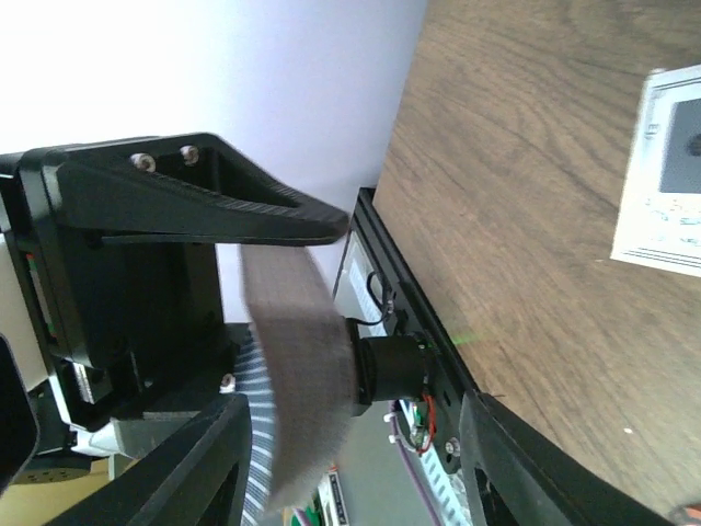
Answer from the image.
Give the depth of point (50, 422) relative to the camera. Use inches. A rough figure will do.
15
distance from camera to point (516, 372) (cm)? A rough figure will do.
31
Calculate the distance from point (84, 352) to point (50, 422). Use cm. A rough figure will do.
32
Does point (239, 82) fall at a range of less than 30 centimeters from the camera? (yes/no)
No.
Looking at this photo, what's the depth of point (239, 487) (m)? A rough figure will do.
0.09
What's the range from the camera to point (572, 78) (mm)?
271
